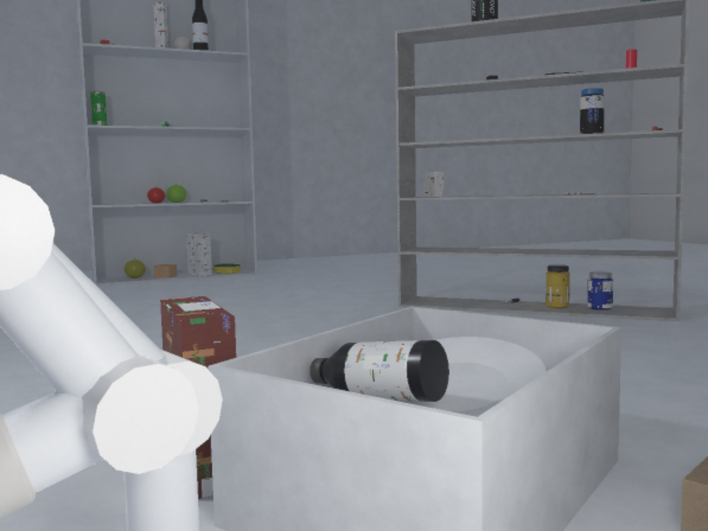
**Please identify which of the point at column 203, row 101 and the bottle near column 387, row 370 is nearest the camera. Answer in a sentence.**
It looks like the bottle near column 387, row 370 is nearer.

**depth of the point at column 174, row 473
Tell me briefly.**
Approximately 50.1 centimeters.

**What depth would a depth sensor at the camera report for the point at column 520, row 523? Answer in a sentence.**
The camera is 57.3 centimeters from the point at column 520, row 523.

**Which is further into the scene, the point at column 381, row 383 or the point at column 358, row 282? Answer in a sentence.**
The farther one is the point at column 358, row 282.

**How far away from the viewer does the point at column 51, row 258 sit? Tell me briefly.**
Depth: 43.0 centimeters.

**distance the point at column 174, row 473 and the point at column 381, row 383
Tell me briefly.**
Around 25.7 centimeters, point to point.

**How long would a straight line from the point at column 140, row 12 to the bottle near column 387, row 370 be? Answer in a sentence.**
It comes to 245.4 centimeters.

